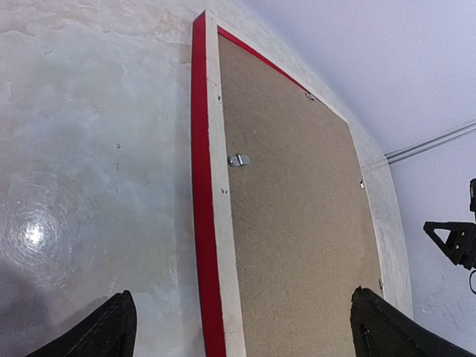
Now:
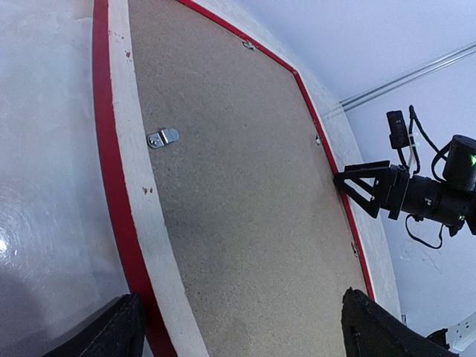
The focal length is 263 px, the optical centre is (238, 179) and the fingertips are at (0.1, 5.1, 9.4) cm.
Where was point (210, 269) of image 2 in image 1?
[256, 256]
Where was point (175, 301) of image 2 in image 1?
[229, 266]
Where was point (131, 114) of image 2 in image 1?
[219, 140]
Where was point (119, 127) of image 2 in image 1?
[211, 148]
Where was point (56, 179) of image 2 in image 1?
[166, 173]
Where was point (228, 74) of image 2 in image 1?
[290, 120]
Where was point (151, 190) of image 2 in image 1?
[226, 192]
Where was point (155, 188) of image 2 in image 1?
[229, 191]
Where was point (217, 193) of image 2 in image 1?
[270, 206]
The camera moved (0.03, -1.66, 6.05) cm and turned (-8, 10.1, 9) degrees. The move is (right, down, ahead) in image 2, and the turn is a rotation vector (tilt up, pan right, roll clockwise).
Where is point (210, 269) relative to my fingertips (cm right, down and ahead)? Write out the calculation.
Same point in image 1: (256, 256)
Lens distortion: small
Corrected for the turn = (256, 256) rotated by (8, -10.1, -9) degrees = (218, 217)
Parallax in y = 217 − 269 = -52 px
Pixels from centre = 217 − 179 = 38 px
Depth = (focal length × move down − pixels from centre × move ahead) ÷ parallax = (263 × (-1.66) − 38 × 6.05) ÷ (-52) = (-436.58 − 229.9) ÷ (-52) = -666.48 ÷ (-52) = 12.8 cm
Right of the camera ≈ -1.4 cm
Down from the camera ≈ 4.6 cm
Offset = (right, down, depth) − fingertips = (-1.4, 4.6, 12.8) − (0.1, 5.1, 9.4) = (-1.5, -0.5, 3.4) cm
Would closing now pinch that exact spot? no
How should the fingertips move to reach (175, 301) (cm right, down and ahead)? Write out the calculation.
Same point in image 1: (229, 266)
Lens distortion: too large to triangulate
Depth by eye ≈ 10.5 cm
Right of the camera ≈ -2.8 cm
Down from the camera ≈ 5.4 cm
Offset = (right, down, depth) − fingertips = (-2.8, 5.4, 10.5) − (0.1, 5.1, 9.4) = (-2.9, 0.3, 1.1) cm
Would closing now pinch that exact spot? maybe
